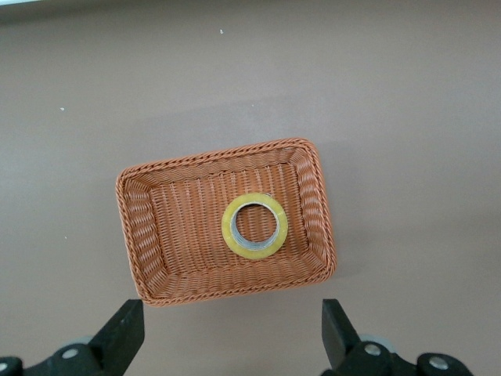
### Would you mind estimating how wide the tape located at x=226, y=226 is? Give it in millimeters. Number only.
110

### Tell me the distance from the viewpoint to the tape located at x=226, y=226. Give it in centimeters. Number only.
51.0

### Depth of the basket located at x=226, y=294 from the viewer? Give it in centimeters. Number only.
51.4

